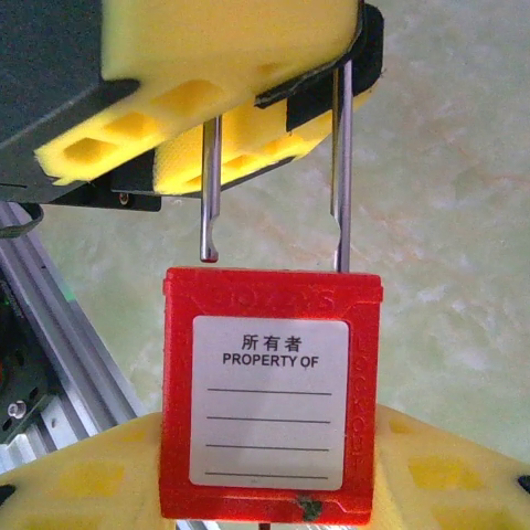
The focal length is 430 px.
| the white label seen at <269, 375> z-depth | 7.5 centimeters |
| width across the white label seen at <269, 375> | 2.7 centimeters |
